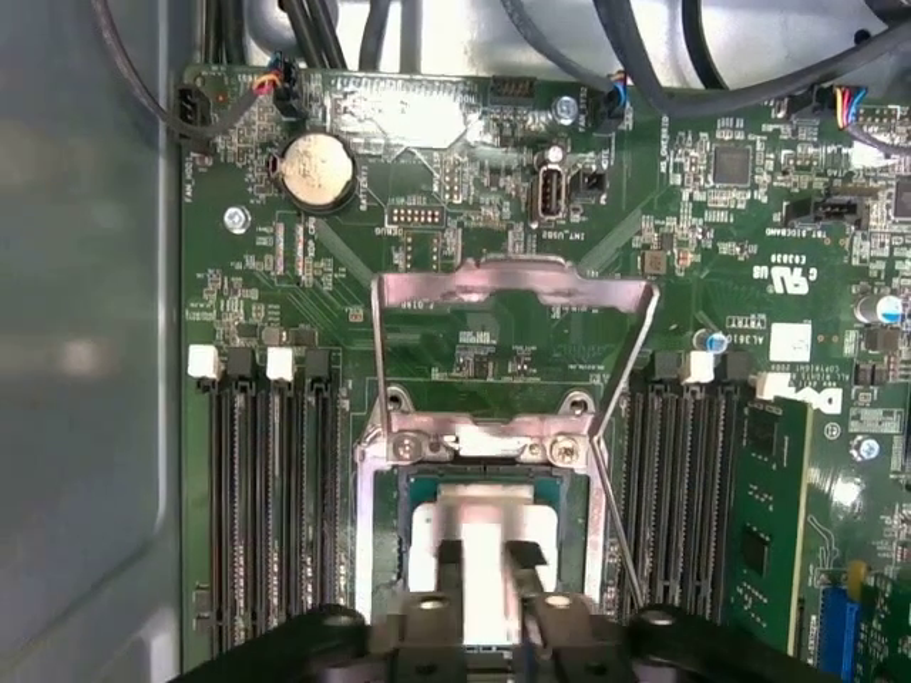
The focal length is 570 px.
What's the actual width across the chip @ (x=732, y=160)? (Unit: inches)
about 0.5 in

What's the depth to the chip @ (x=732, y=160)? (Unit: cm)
about 17.1 cm

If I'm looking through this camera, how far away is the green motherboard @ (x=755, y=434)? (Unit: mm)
about 163 mm

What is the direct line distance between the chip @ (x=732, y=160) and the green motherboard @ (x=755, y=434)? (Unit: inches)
about 3.3 in

